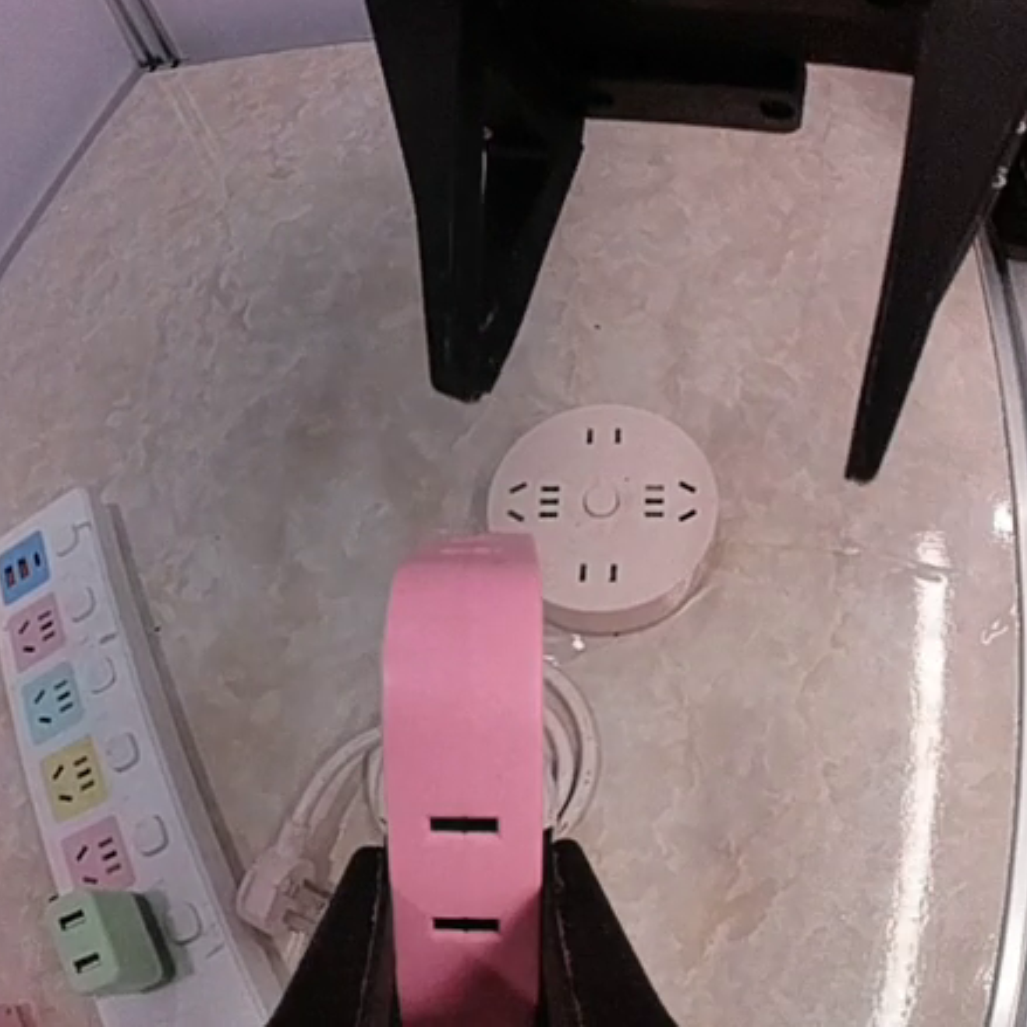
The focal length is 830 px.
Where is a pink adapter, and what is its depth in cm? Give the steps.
Position in the image: (462, 658)
Opposite edges: (384, 781), (541, 781)
Size in the image = 541 - 384 = 157 px
True size ~ 1.6 cm
Depth = focal length * true size / size in the image = 830 * 1.6 / 157 = 8.5 cm
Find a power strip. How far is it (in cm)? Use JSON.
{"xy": [125, 817], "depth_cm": 32.2}
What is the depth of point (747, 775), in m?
0.30
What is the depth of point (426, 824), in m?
0.08
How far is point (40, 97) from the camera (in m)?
0.65
